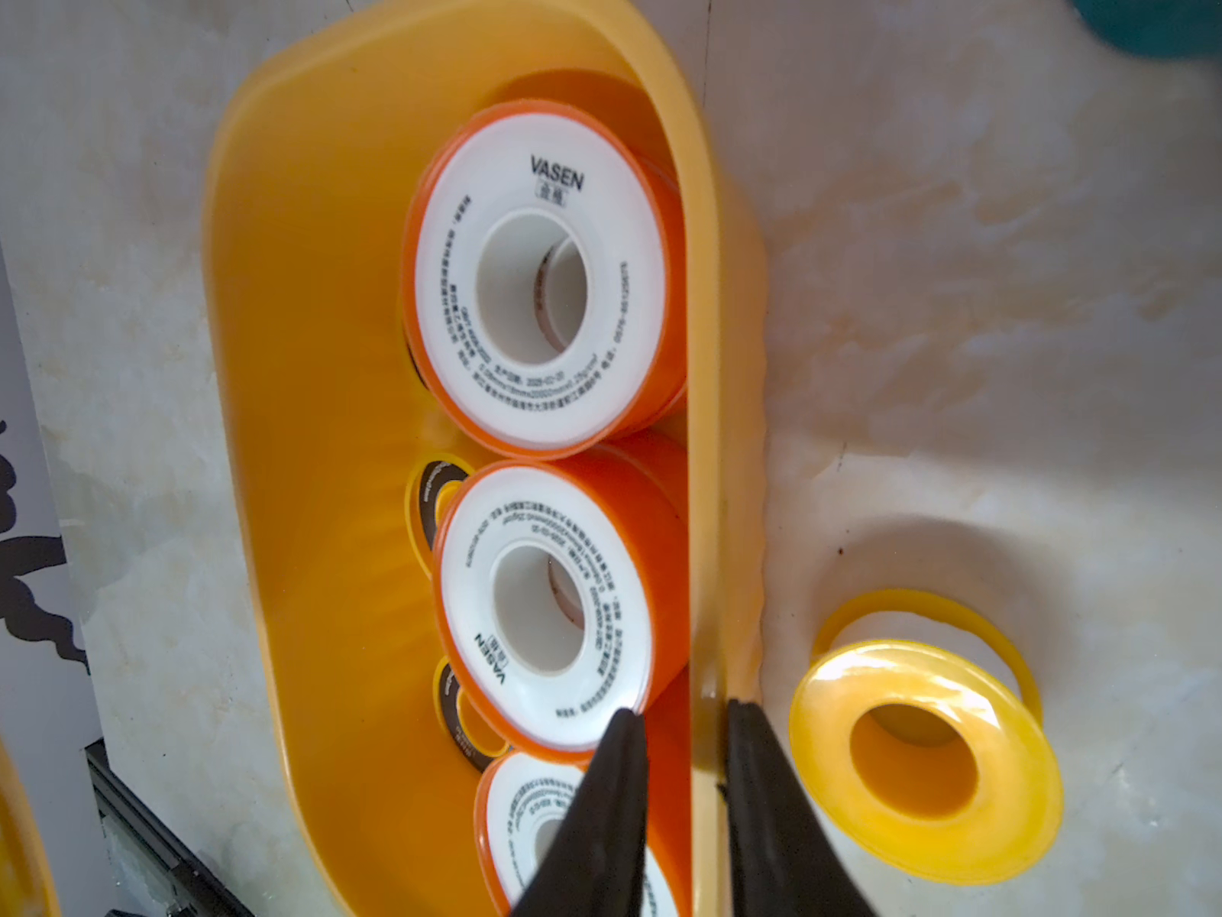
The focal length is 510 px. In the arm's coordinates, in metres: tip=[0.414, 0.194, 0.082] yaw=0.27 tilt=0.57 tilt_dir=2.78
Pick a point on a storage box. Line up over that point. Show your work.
Storage box: pixel (302, 318)
Spot straight below the gripper: (689, 737)
Gap right in the picture ≈ -0.158 m
Gap up in the picture ≈ 0.077 m
Picture right, in the arm's axes = (cos(yaw), sin(yaw)) = (cos(0.27), sin(0.27)) = (0.964, 0.267)
Picture up, in the arm's axes = (-sin(yaw), cos(yaw)) = (-0.267, 0.964)
Move = gap right * picture right + gap up * picture up = -0.158 * (0.964, 0.267) + 0.077 * (-0.267, 0.964) = (-0.173, 0.032) m
Target = tip + move = (0.414, 0.194) + (-0.173, 0.032) = (0.241, 0.226) m
Distance to move = sqrt((-0.173)^2 + 0.032^2) = 0.176 m
Lined up already (within 0.02 m)? 0.176 >= 0.02, so no
